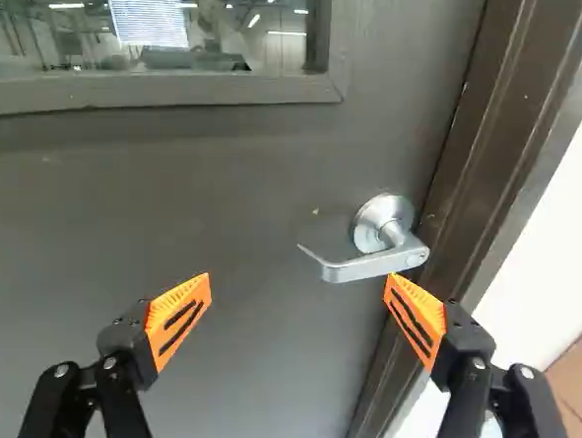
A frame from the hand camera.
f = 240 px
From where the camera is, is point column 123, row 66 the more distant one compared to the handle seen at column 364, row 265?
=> nope
